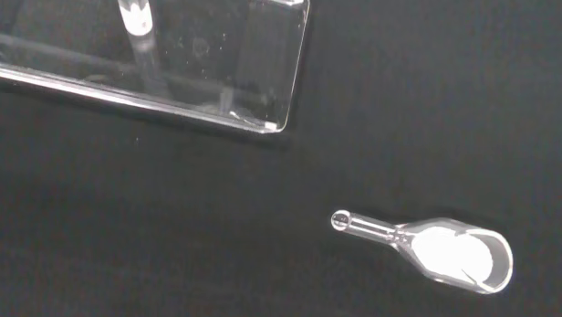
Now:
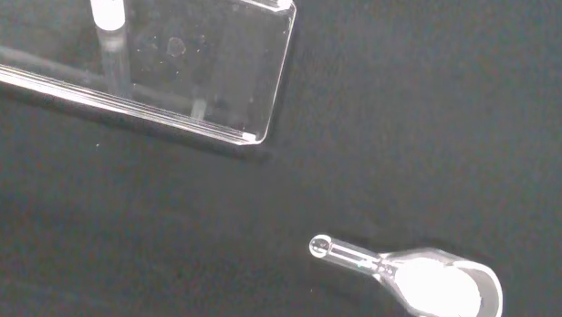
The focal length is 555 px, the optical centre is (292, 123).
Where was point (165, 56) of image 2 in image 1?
[191, 54]
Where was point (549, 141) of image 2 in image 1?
[559, 111]
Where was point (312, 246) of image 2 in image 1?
[333, 220]
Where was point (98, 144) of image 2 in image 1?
[137, 139]
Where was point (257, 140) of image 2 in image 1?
[278, 128]
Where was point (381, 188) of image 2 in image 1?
[396, 165]
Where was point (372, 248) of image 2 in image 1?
[388, 220]
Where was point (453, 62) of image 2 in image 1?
[464, 40]
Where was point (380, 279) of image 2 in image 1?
[397, 247]
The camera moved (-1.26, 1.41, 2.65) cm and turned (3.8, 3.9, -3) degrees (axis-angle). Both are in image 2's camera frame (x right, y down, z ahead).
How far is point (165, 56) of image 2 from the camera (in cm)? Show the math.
Same point in image 1: (191, 54)
Lens distortion: small
With the camera's turn undone = (191, 54) rotated by (-3.8, -3.9, 3) degrees = (155, 84)
Shift in y = 84 - 56 = 28 px
Pixels from centre = 84 - 123 = -39 px
Depth = (focal length · move down - pixels from centre · move ahead) / shift = (555 · 1.41 - (-39) · 2.65) / 28 = (782.55 - (-103.35)) / 28 = 885.9 / 28 = 31.6 cm
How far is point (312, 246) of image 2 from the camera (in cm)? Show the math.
Same point in image 1: (333, 220)
Lens distortion: small
With the camera's turn undone = (333, 220) rotated by (-3.8, -3.9, 3) degrees = (289, 259)
Shift in x = 289 - 312 = -23 px
Pixels from centre = 289 - 292 = -3 px
Depth = (focal length · move right - pixels from centre · move ahead) / shift = (555 · (-1.26) - (-3) · 2.65) / (-23) = (-699.3 - (-7.95)) / (-23) = -691.35 / (-23) = 30.1 cm
